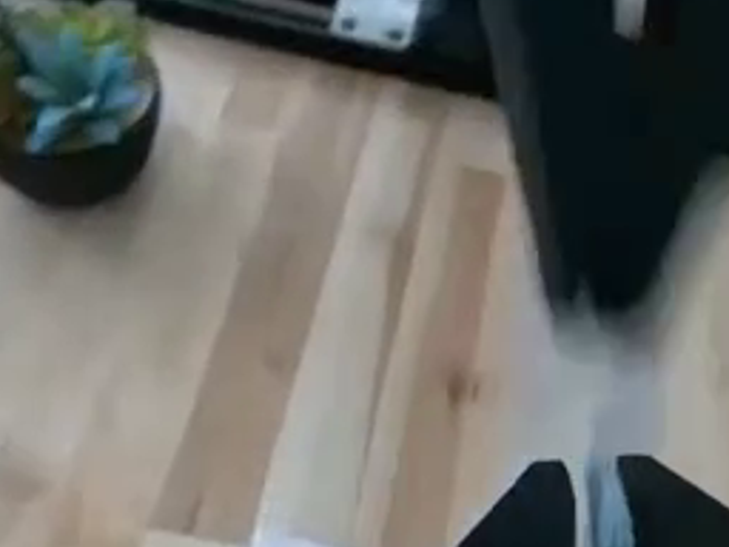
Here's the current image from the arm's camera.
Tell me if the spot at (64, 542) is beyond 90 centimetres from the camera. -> no
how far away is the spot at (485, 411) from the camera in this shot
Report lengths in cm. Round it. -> 46 centimetres
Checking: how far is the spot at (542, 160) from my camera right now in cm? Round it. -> 8 centimetres
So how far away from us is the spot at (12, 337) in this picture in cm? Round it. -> 47 centimetres
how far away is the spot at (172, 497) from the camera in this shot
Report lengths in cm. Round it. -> 43 centimetres
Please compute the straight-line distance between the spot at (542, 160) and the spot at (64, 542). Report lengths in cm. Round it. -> 38 centimetres
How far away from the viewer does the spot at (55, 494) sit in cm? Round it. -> 42 centimetres
